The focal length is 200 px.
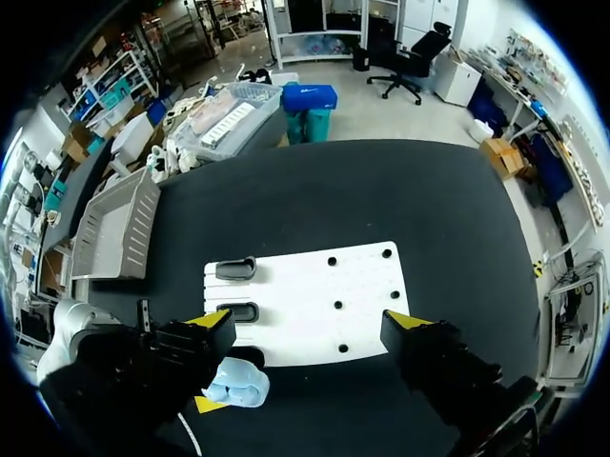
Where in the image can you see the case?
[236,384]

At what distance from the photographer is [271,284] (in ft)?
0.91

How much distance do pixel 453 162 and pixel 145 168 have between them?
2.249ft

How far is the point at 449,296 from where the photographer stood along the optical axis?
0.25m

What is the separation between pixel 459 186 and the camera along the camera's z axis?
321mm

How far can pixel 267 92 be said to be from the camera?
581mm

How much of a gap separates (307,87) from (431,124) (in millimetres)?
1285

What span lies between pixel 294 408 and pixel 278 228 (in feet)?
0.93

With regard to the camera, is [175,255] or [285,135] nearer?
[175,255]

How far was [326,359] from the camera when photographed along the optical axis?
233 mm

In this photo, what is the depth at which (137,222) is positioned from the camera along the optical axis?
0.29 meters

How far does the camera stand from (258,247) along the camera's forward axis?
307 mm

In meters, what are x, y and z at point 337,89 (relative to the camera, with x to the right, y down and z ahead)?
(0.313, -1.623, 1.729)

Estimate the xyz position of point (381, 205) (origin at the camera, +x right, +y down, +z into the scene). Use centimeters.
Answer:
(12.1, -5.7, 31.7)

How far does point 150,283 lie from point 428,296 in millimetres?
495

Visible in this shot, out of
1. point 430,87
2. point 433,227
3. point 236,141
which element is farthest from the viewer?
point 430,87

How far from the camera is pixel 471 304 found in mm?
241

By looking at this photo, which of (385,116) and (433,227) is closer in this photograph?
(433,227)
